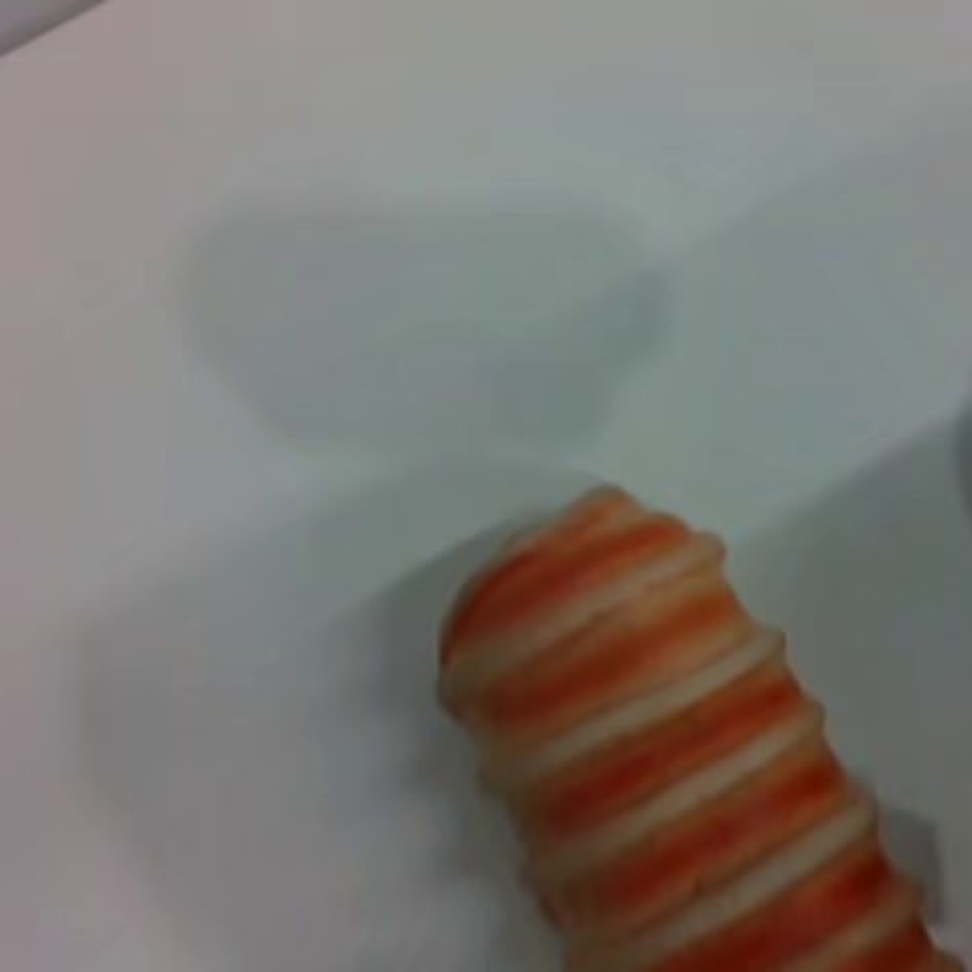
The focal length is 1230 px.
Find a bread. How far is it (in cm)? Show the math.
Position in the image: (667, 770)
Edges: (525, 863), (821, 708)
Size in pixels = √((821 − 525)² + (863 − 708)²) = 334 px
Real size ≈ 6.1 cm
Distance = focal length × real size ÷ size in pixels = 1230 × 6.1 ÷ 334 = 22.5 cm
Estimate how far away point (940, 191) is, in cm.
28.5
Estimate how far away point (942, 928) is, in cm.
24.9
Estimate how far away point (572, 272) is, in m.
0.283
